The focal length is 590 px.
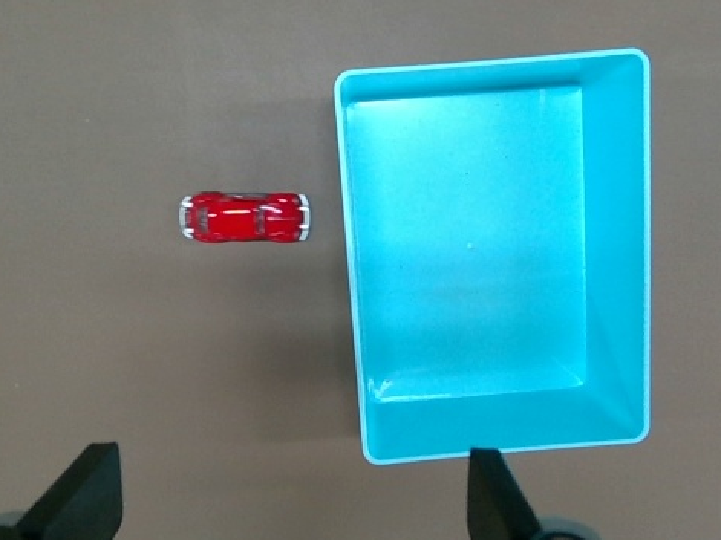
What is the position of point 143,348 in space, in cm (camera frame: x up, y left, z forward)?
(-7.7, 21.4, 57.6)

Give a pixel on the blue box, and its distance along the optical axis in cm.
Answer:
(619,245), 51.1 cm

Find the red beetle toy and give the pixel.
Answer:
(244,217)

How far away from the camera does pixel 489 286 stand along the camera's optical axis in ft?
1.901

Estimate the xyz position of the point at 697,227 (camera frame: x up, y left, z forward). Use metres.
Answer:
(0.042, -0.325, 0.579)

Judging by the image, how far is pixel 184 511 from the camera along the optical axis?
610 millimetres

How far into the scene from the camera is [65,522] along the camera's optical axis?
4.68 inches

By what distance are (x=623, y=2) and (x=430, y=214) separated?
0.261 metres

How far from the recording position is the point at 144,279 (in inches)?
22.22

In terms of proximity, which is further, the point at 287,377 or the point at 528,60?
the point at 287,377

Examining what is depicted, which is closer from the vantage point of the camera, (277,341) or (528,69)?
(528,69)

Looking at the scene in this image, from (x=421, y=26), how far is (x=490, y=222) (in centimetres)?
19.2

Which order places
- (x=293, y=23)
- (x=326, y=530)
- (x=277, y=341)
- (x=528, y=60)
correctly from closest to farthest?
(x=528, y=60) < (x=293, y=23) < (x=277, y=341) < (x=326, y=530)

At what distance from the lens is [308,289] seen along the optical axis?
0.573 meters

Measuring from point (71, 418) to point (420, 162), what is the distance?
42.7 centimetres

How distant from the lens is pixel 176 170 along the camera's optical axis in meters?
0.547

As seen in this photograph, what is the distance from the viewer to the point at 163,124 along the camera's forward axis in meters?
0.539

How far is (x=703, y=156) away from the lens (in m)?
0.567

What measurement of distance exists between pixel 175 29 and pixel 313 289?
27.2cm
